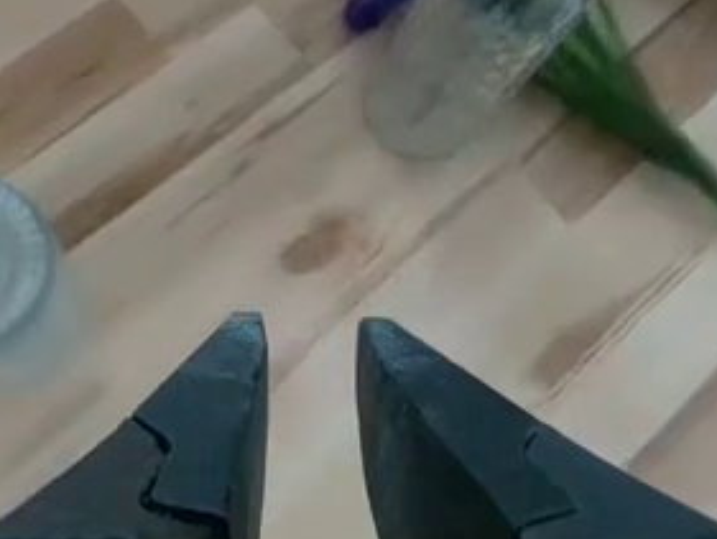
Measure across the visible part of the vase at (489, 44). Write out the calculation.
Actual size ≈ 5.1 cm
Endpoints: (414, 1), (536, 71)
Size in pixels = sqrt((536 - 414)^2 + (71 - 1)^2) = 141 px
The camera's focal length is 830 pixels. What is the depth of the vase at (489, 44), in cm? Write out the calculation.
Distance = focal length * actual size / size in pixels = 830 * 5.1 / 141 = 30.0 cm
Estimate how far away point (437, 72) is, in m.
0.321
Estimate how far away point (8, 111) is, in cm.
36.7
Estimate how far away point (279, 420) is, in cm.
33.9
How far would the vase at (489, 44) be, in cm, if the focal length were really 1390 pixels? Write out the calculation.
Distance = focal length * actual size / size in pixels = 1390 * 5.1 / 141 = 50.3 cm
